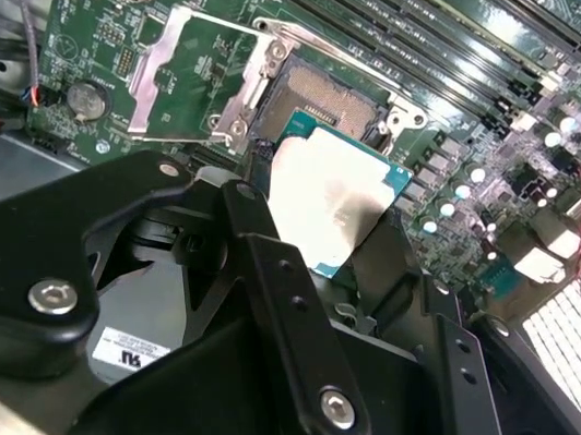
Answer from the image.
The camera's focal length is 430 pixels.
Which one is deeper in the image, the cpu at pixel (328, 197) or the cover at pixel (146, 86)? the cover
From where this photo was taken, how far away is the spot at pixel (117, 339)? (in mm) 184mm
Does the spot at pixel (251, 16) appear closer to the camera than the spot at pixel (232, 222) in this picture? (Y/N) N
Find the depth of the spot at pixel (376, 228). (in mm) 159mm
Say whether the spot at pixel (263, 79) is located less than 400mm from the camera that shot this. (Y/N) Y
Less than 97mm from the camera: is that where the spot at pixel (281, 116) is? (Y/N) N
